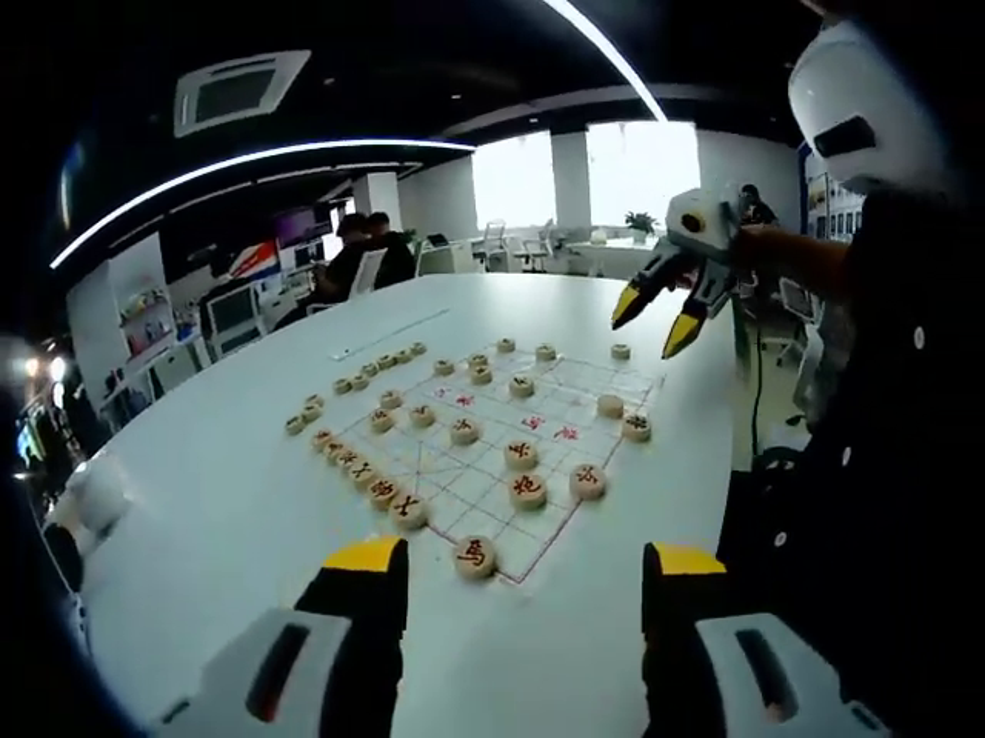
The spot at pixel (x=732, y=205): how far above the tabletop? Roughly 20.6 cm.
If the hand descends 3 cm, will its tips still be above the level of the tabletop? Yes.
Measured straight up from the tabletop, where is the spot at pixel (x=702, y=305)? Roughly 10.0 cm.
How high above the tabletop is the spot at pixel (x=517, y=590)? Roughly 0.0 cm.
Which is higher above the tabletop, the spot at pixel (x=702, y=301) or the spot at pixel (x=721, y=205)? The spot at pixel (x=721, y=205).
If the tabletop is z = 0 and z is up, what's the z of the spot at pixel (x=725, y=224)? Roughly 18.4 cm.
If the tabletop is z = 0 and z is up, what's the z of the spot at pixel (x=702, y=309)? Roughly 9.7 cm.
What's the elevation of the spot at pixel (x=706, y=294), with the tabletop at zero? Roughly 11.1 cm.
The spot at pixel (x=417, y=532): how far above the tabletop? Roughly 0.0 cm.
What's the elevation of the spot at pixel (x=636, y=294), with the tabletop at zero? Roughly 10.1 cm.
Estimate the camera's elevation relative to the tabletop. Roughly 17.5 cm.
